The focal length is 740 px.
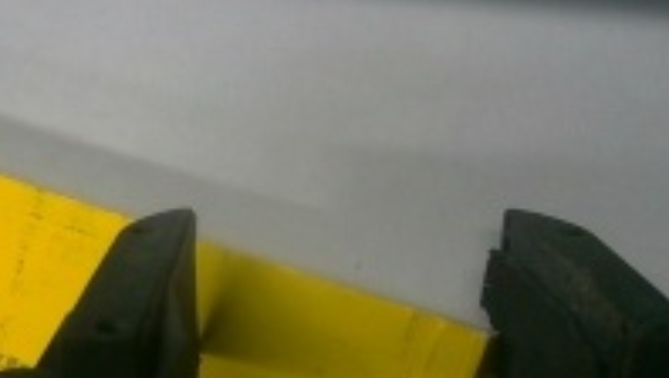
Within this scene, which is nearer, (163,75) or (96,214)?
(96,214)

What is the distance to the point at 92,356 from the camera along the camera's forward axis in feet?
0.214

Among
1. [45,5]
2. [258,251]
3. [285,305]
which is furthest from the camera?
[45,5]

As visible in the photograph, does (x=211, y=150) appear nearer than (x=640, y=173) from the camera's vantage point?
No

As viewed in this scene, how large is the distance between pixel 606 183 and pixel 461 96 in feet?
0.085

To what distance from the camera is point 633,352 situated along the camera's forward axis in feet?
0.218

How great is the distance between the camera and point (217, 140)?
0.439 feet

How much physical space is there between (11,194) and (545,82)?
82mm

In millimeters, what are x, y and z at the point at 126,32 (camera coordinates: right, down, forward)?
(-42, -31, 146)

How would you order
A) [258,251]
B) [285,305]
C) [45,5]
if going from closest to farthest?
[285,305] → [258,251] → [45,5]

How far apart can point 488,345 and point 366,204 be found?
40mm

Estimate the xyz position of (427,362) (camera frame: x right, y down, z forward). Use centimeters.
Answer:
(1.1, 2.2, 9.3)

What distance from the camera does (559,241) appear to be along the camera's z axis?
8.5 centimetres

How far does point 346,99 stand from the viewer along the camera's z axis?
0.415 ft

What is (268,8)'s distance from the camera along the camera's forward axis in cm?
13.5

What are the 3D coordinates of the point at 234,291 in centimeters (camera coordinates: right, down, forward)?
(-1.4, 1.4, 9.9)

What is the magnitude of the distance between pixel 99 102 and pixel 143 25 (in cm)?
1.8

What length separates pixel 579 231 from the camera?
0.091m

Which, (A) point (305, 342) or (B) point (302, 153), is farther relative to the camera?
(B) point (302, 153)

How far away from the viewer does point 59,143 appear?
14.6 centimetres

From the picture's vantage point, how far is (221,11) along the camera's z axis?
139 mm

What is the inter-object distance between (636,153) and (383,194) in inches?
1.49
